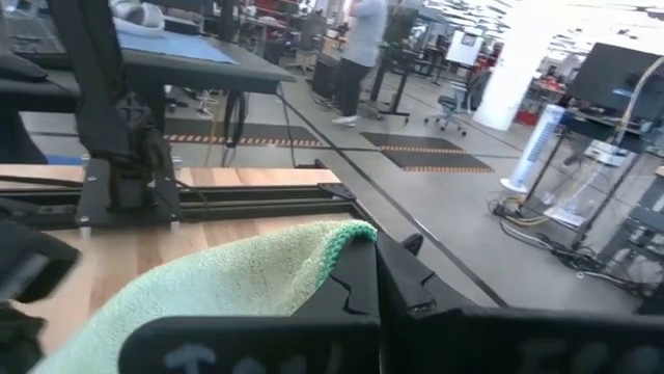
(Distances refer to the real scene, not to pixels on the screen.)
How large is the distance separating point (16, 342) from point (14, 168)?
46.7 centimetres

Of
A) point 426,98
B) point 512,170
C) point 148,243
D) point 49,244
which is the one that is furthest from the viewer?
point 426,98

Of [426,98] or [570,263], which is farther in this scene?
[426,98]

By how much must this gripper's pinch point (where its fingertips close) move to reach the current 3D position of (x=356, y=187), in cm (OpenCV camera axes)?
(17.5, -3.3, 263.9)

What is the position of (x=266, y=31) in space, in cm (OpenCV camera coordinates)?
(-113.3, -264.0, 560.3)

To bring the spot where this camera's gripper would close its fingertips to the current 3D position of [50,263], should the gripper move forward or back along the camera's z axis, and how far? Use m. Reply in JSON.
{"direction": "forward", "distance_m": 0.092}

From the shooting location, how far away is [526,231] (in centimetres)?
278.1

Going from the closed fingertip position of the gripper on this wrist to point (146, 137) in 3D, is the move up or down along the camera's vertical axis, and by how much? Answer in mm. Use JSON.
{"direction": "up", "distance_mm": 83}

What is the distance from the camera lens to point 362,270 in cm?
7.8

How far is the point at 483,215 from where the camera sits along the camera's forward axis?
2877mm

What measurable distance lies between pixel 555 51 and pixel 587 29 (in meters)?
0.505

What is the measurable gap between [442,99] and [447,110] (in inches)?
8.71

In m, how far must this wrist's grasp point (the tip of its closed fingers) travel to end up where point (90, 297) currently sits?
0.381

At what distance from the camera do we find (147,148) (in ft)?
1.397

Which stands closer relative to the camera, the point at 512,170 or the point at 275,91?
the point at 275,91

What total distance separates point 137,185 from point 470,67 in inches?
219.67

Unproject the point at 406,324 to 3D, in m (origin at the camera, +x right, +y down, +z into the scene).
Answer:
(0.014, 0.027, 0.066)

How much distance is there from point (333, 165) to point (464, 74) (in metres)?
3.557

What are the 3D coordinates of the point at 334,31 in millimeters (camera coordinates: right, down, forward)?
(15, -2447, 5199)

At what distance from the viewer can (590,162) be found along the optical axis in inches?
113.89

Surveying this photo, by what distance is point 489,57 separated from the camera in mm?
4962

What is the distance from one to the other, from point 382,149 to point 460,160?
41.64 inches

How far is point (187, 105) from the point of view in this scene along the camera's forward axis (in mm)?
3460

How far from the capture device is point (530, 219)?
114.51 inches

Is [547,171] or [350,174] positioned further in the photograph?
[547,171]

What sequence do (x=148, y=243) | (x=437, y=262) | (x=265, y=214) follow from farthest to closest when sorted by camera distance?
(x=437, y=262) → (x=265, y=214) → (x=148, y=243)

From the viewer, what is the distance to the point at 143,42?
2.771 feet
